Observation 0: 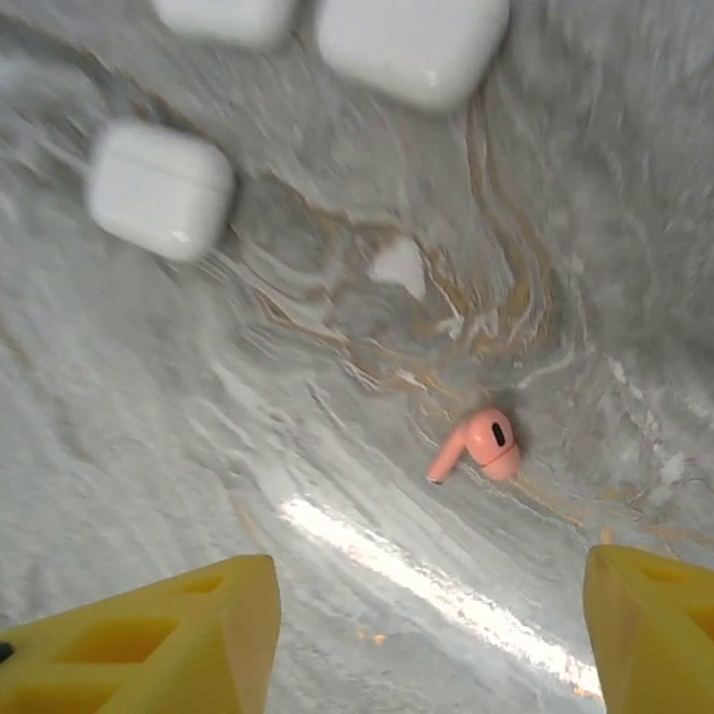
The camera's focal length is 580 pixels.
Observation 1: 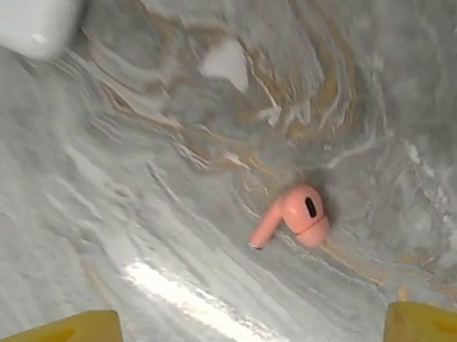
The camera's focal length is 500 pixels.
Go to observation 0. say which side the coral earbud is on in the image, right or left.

right

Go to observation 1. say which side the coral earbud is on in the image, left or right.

right

